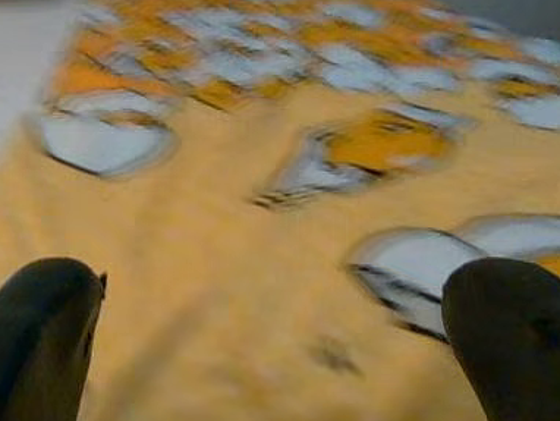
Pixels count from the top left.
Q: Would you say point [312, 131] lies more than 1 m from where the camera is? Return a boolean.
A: false
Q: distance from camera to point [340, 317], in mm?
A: 367 mm
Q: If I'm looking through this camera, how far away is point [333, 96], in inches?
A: 27.4 in
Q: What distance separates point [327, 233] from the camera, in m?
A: 0.427 m
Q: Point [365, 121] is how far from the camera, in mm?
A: 624 mm
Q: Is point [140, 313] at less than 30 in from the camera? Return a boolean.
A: true
